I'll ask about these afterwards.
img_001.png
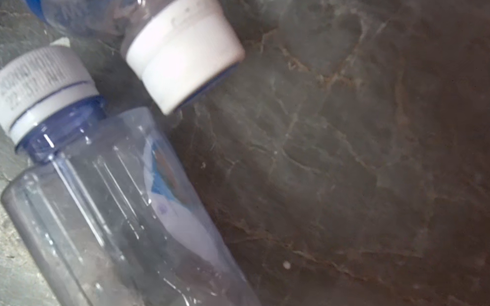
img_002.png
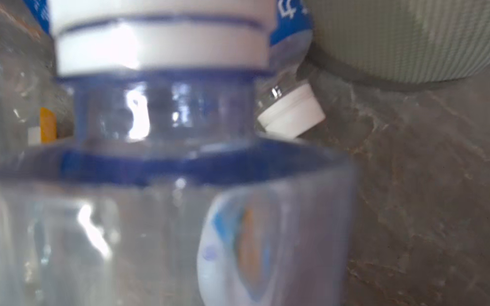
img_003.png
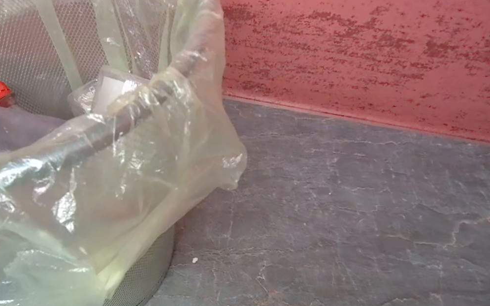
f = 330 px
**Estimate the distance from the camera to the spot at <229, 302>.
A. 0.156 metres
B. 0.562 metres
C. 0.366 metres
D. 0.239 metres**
C. 0.366 metres

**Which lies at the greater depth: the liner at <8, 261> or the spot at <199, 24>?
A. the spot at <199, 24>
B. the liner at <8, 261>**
A. the spot at <199, 24>

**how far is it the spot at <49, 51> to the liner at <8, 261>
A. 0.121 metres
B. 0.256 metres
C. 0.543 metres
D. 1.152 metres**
B. 0.256 metres

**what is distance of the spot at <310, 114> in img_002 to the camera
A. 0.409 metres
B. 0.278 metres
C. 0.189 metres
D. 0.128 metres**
C. 0.189 metres

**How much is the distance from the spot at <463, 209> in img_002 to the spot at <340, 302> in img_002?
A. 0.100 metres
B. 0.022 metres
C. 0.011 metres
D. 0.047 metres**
A. 0.100 metres

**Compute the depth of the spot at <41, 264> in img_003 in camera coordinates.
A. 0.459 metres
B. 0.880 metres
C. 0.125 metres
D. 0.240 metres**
C. 0.125 metres

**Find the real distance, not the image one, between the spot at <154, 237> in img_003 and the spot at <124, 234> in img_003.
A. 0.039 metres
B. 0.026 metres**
B. 0.026 metres

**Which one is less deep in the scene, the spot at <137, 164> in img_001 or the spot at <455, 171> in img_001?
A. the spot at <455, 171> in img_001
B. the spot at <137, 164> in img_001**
B. the spot at <137, 164> in img_001

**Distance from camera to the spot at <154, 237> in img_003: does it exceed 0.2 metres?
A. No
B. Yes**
A. No

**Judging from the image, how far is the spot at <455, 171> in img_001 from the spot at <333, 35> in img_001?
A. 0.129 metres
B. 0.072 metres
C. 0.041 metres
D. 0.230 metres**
B. 0.072 metres

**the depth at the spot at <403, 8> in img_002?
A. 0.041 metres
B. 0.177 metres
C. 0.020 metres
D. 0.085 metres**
B. 0.177 metres

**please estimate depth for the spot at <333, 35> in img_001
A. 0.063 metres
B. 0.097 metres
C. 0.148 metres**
C. 0.148 metres

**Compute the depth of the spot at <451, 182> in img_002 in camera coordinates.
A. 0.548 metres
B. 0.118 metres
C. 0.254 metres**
C. 0.254 metres

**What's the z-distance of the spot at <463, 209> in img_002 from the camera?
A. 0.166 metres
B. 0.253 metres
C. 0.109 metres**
B. 0.253 metres

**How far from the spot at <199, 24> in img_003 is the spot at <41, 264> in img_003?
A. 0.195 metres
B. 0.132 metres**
B. 0.132 metres

